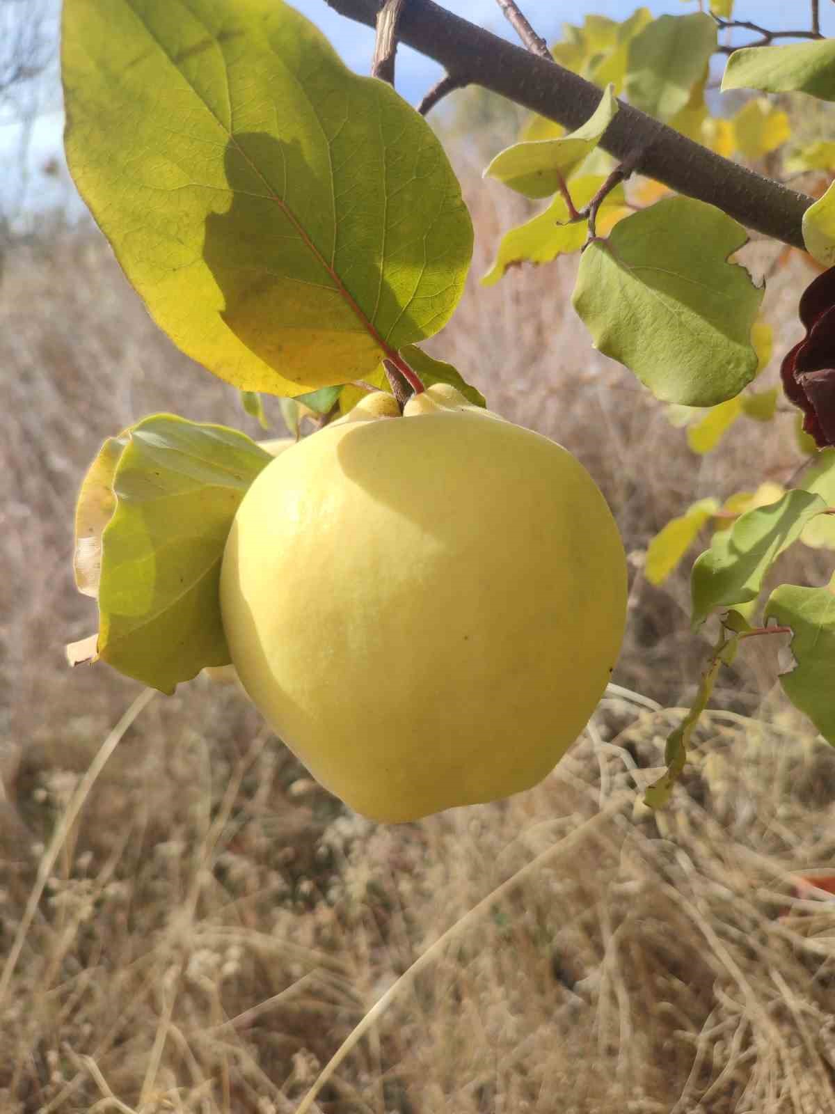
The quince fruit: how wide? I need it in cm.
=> 8.1 centimetres
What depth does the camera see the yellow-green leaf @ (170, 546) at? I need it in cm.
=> 30.8 centimetres
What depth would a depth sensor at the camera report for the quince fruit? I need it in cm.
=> 27.6 centimetres
